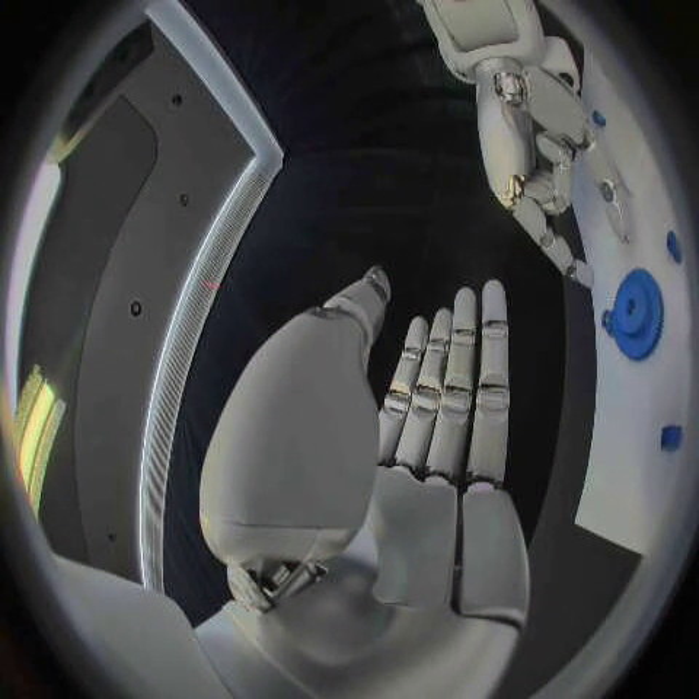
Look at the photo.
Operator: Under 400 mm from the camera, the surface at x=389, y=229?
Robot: No
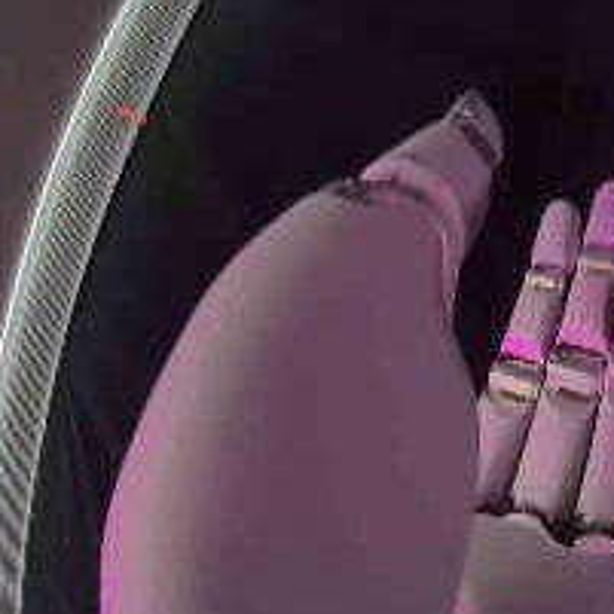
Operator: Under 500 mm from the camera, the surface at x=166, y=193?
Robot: No
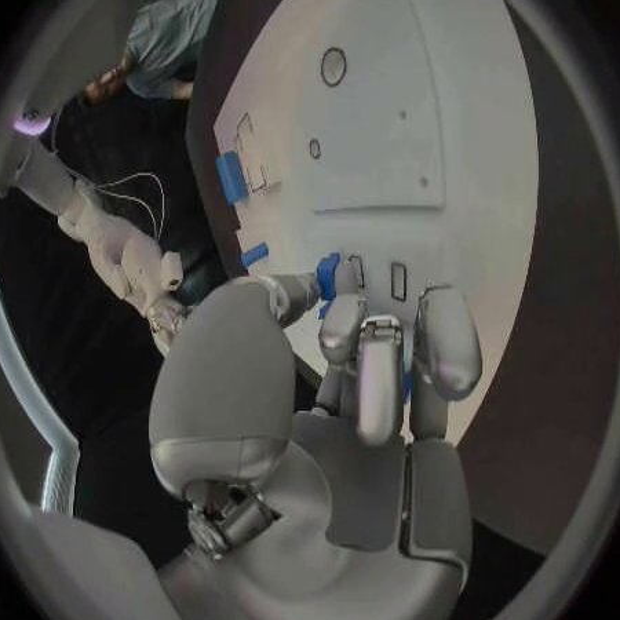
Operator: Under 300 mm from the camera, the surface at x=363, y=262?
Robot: Yes
